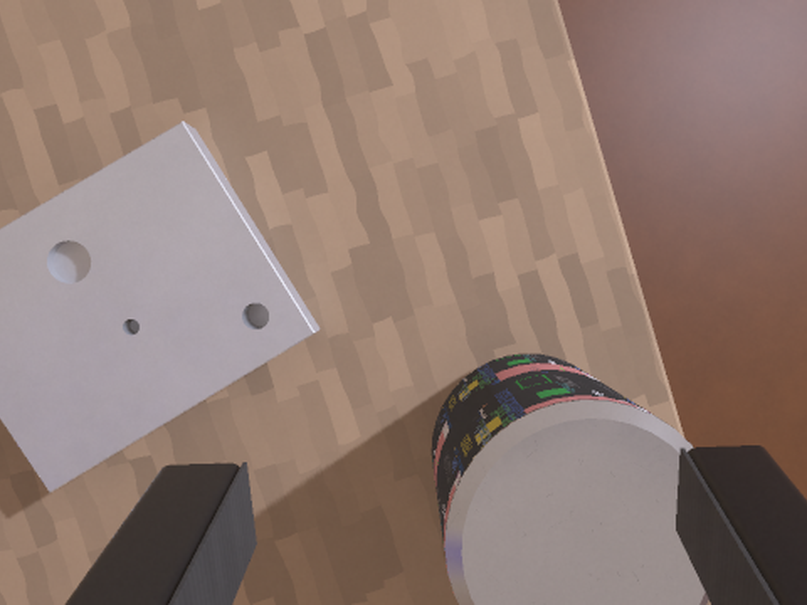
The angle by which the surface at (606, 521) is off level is 0 deg.
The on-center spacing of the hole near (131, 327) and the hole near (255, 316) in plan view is 4.4 centimetres.
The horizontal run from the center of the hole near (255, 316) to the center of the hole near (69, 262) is 6.7 centimetres.
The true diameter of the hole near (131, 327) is 0.6 centimetres.
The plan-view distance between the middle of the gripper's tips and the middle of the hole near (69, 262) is 13.2 centimetres.
